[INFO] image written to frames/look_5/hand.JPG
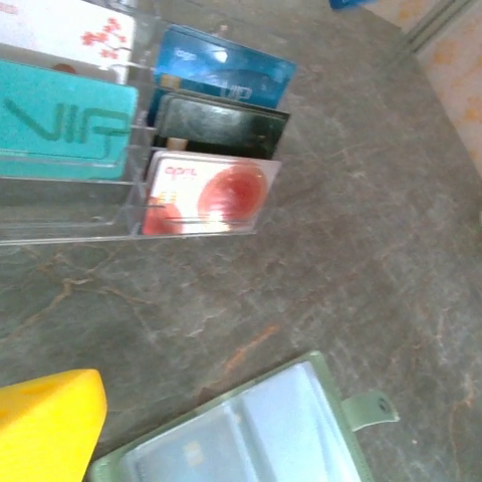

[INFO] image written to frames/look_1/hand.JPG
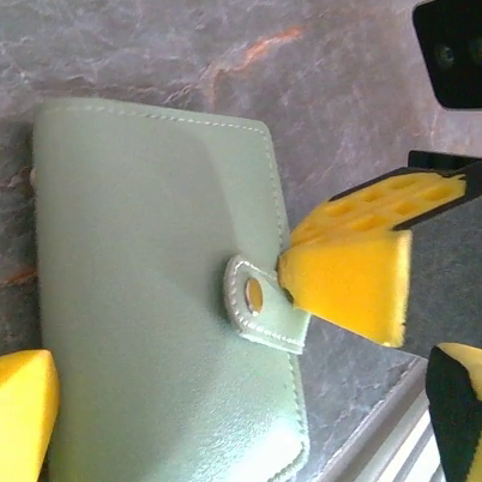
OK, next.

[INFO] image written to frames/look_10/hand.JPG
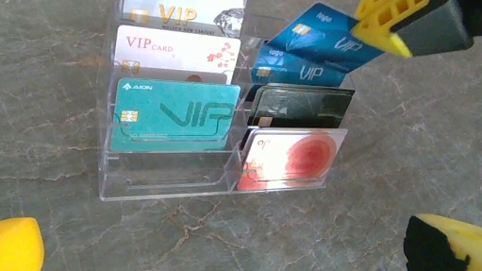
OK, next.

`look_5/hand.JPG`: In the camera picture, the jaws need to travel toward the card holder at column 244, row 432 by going down.
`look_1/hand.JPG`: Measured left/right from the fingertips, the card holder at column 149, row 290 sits 0.9in to the left.
